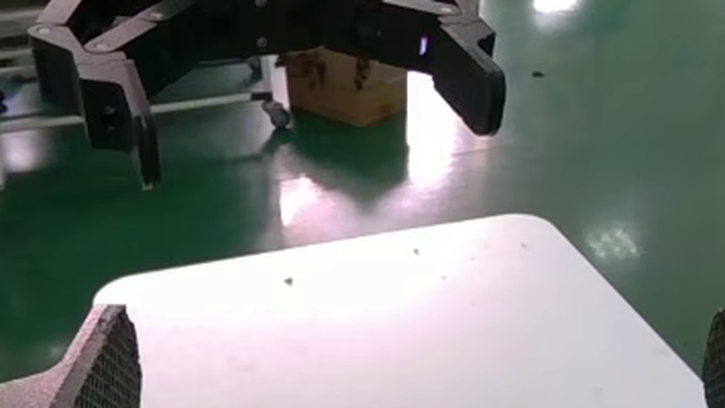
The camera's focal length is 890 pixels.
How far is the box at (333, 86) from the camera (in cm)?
330.5
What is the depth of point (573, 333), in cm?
93.1
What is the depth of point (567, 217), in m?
2.61
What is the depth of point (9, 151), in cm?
307.0
